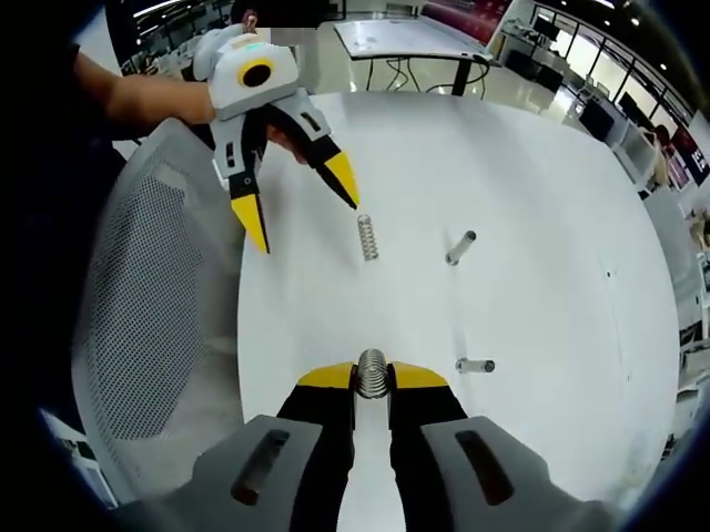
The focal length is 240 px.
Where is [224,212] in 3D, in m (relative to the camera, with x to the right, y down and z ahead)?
(-0.199, -0.068, 0.287)

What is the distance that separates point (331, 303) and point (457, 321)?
13.5 cm

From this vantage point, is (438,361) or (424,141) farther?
(424,141)

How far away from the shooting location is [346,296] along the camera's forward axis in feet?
0.793

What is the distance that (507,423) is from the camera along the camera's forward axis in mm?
177

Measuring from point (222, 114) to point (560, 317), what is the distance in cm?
43.7

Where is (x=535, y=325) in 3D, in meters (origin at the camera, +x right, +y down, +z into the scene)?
(0.208, 0.080, 0.224)

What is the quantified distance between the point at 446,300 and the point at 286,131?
235 mm

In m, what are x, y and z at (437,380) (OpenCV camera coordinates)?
(0.030, 0.050, 0.084)

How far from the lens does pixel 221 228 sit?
0.283 meters

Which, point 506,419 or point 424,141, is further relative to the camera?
point 424,141

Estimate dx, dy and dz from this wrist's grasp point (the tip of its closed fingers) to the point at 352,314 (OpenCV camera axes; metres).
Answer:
(-0.017, -0.007, 0.108)

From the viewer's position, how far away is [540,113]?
195.4 cm

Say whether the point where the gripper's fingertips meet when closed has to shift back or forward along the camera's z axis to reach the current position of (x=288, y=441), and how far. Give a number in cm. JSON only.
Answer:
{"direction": "back", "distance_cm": 7.9}

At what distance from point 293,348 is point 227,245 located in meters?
0.179

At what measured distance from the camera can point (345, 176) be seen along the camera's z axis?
18.5 centimetres

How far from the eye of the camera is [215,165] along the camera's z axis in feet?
0.508

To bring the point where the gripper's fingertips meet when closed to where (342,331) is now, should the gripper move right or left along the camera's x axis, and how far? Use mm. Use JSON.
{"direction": "left", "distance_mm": 27}

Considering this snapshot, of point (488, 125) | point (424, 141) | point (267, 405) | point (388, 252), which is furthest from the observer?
point (488, 125)

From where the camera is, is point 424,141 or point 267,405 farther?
point 424,141

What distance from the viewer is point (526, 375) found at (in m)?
0.200

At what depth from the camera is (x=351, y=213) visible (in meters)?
0.284

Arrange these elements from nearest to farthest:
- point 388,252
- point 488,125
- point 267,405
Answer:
point 267,405 → point 388,252 → point 488,125

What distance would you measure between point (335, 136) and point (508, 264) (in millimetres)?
325

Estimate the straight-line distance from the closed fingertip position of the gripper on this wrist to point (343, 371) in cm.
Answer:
3.1

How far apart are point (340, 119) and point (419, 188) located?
21.5 cm

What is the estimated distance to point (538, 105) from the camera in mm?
1991
